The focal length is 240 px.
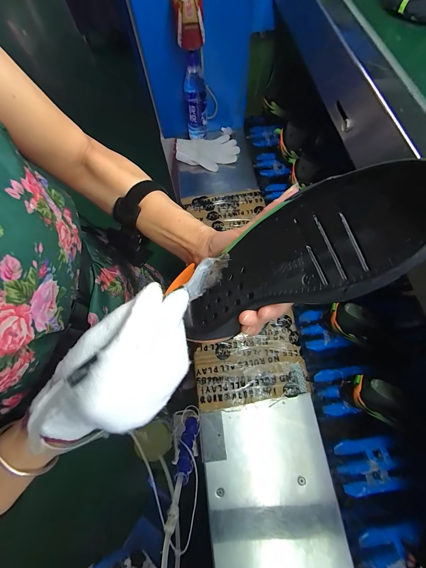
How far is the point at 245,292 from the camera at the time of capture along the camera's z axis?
8.87 inches

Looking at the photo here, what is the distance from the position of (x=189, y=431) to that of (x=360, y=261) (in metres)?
0.429

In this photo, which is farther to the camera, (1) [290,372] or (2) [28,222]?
(1) [290,372]

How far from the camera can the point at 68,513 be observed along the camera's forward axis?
832mm

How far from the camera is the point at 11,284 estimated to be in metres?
0.172

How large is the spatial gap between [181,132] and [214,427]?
867 mm

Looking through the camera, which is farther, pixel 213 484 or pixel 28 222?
pixel 213 484

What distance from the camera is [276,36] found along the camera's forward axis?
647 millimetres

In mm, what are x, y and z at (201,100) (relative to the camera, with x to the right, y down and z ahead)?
(-33, -534, 706)

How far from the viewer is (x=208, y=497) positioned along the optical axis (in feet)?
1.472

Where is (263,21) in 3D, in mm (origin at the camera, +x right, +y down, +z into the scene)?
(125, -647, 598)

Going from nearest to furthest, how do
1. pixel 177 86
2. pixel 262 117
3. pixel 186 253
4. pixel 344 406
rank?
pixel 186 253
pixel 344 406
pixel 177 86
pixel 262 117

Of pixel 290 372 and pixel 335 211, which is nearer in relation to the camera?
pixel 335 211

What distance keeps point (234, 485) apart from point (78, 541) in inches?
27.30

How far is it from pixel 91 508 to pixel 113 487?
0.084m

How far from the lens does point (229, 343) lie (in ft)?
1.818

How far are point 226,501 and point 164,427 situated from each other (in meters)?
0.176

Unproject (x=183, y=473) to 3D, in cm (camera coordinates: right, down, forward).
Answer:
(-4.4, 27.9, 35.9)

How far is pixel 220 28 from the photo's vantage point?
2.200 ft

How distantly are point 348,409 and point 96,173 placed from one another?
64.6 centimetres

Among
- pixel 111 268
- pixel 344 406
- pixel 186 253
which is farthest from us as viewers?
pixel 344 406

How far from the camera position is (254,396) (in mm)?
512

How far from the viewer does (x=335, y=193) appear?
0.182 meters
